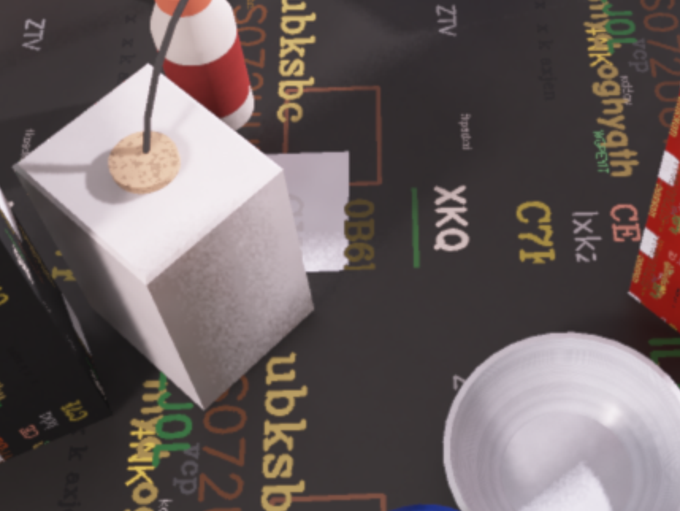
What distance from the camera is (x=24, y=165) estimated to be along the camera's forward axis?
0.521 metres

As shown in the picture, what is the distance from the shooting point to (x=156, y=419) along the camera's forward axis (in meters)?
0.595

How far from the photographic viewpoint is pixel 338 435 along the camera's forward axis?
58.1 cm

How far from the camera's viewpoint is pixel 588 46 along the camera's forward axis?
697mm

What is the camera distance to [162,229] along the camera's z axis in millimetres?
497

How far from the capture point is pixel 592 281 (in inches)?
24.15

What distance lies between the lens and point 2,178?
0.681m

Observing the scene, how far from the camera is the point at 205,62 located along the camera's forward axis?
63.2 cm
